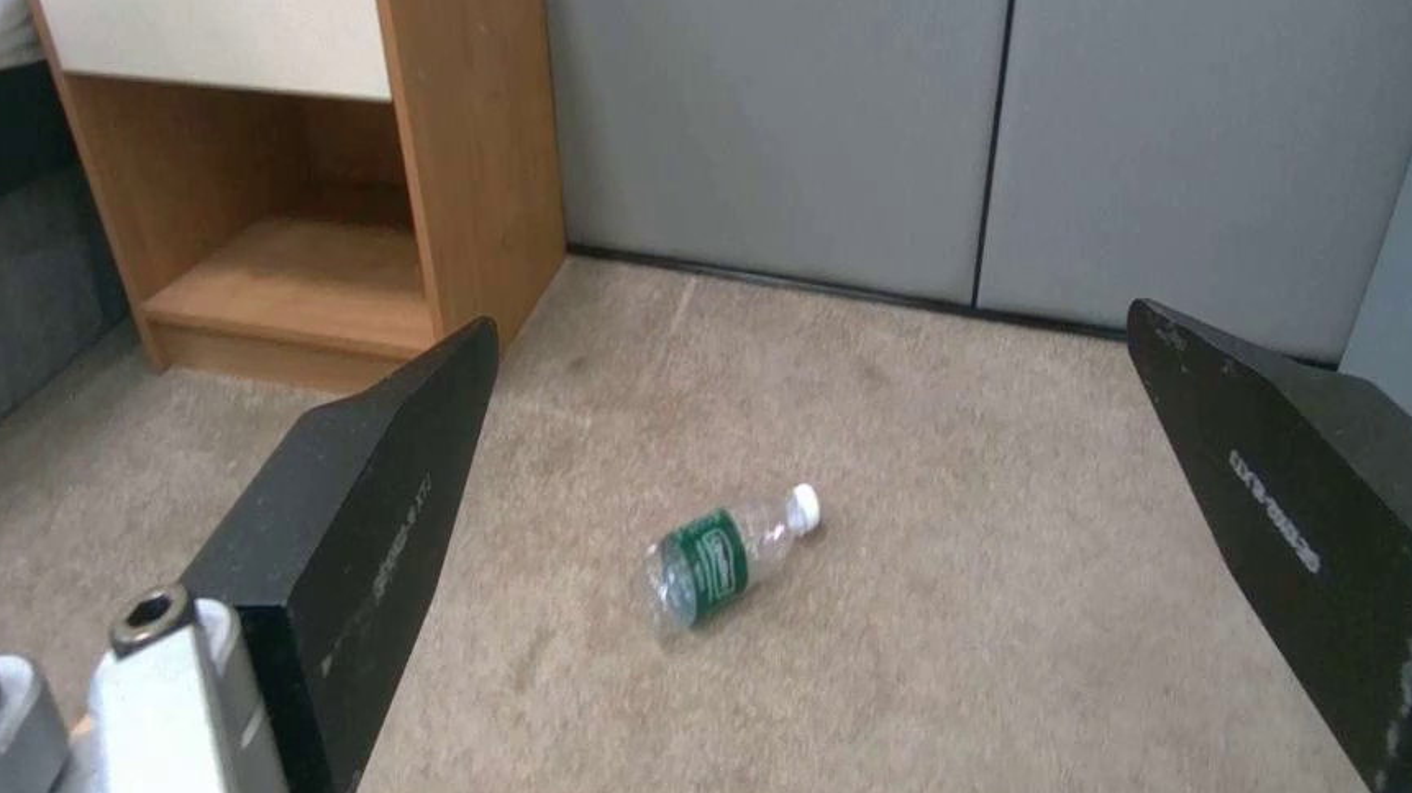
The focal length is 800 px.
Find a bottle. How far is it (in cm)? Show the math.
Pixel: (720, 554)
Edge pixels: (653, 602), (814, 488)
Size in pixels = sqrt((814 - 653)^2 + (602 - 488)^2) = 197 px
Physical size ≈ 17.4 cm
Depth = focal length * physical size / size in pixels = 800 * 17.4 / 197 = 70.7 cm
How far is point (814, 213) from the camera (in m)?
0.995
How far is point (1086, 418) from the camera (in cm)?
86.0
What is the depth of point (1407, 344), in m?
0.751
